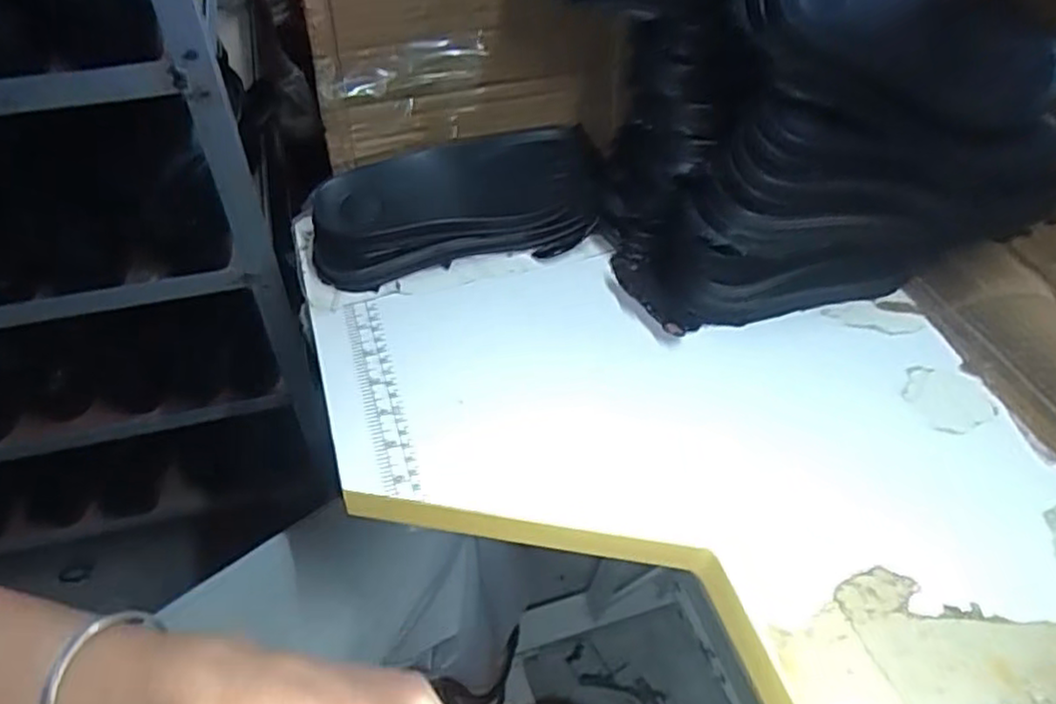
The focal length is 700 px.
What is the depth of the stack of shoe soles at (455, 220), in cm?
56.9
